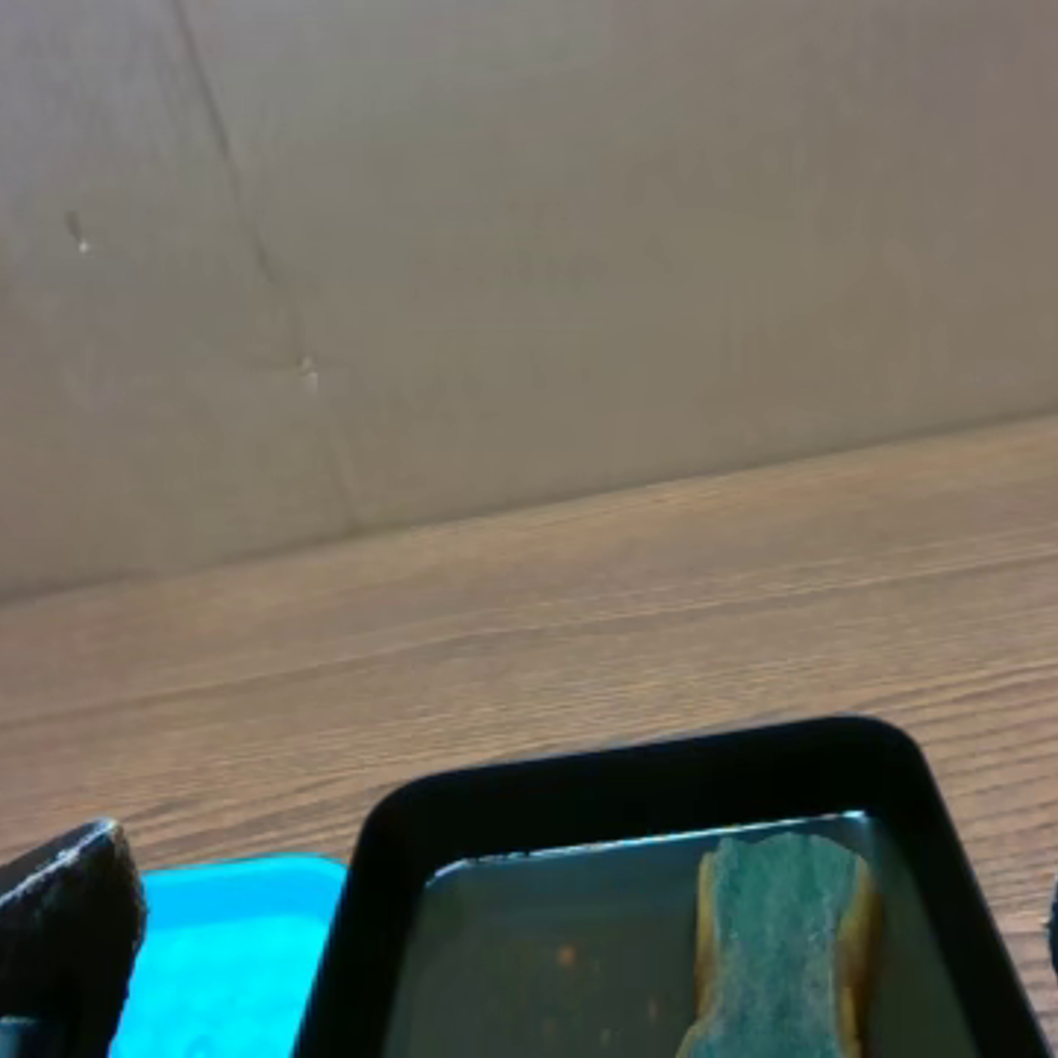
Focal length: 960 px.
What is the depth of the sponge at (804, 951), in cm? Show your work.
Physical size ≈ 4.7 cm
Edge pixels: (696, 939), (865, 959)
Size in pixels = √((865 - 696)² + (959 - 939)²) = 170 px
Distance from the camera = focal length · physical size / size in pixels = 960 · 4.7 / 170 = 26.5 cm
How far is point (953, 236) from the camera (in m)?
0.573
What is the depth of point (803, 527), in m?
0.547
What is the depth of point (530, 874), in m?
0.343
